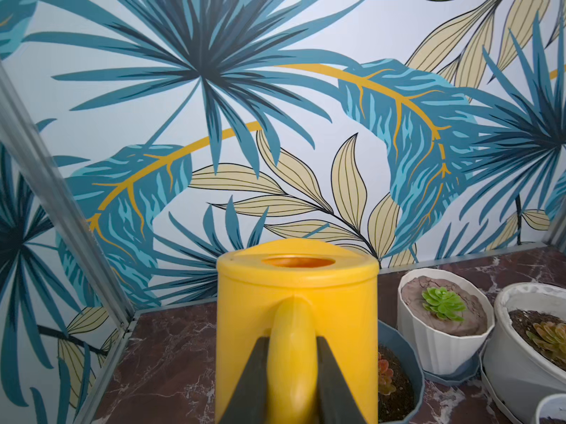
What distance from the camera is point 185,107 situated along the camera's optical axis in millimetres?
401

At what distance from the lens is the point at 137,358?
0.438 metres

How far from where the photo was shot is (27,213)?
43.1cm

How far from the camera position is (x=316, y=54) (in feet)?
1.244

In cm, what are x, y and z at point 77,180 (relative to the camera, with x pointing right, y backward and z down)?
(-36.5, -43.5, -5.4)

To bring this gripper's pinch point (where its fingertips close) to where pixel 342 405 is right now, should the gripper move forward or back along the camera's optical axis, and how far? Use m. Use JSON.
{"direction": "back", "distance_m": 0.035}

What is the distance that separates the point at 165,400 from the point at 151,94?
0.468 meters

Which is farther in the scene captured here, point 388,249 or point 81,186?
point 388,249

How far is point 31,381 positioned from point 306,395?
2.013ft

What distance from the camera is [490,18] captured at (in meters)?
0.380

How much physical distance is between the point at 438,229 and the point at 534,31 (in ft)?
1.200

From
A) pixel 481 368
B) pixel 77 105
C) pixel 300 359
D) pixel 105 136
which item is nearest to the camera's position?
pixel 300 359

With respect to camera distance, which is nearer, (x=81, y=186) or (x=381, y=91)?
(x=381, y=91)

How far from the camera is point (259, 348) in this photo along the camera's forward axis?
84mm

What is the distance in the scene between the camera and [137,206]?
1.527 ft

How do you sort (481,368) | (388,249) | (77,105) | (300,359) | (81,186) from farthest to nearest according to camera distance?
(388,249)
(81,186)
(77,105)
(481,368)
(300,359)

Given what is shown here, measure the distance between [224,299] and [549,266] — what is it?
709 mm

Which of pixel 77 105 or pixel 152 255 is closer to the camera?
pixel 77 105

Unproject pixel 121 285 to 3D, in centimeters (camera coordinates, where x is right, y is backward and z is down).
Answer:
(-34.0, -51.4, 14.6)

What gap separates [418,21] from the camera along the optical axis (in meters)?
0.373

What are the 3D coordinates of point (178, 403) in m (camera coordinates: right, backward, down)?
(-0.169, -0.391, 0.290)

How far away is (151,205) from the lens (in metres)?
0.467

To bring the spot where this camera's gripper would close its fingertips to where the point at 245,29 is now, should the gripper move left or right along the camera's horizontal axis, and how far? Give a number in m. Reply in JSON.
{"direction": "left", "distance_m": 0.059}

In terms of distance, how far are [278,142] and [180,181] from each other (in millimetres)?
196

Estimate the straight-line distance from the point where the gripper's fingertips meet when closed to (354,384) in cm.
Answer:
3.9

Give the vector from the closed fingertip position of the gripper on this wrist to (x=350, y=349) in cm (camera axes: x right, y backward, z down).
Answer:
(2.8, -1.1, 0.8)

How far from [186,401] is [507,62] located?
77.1 cm
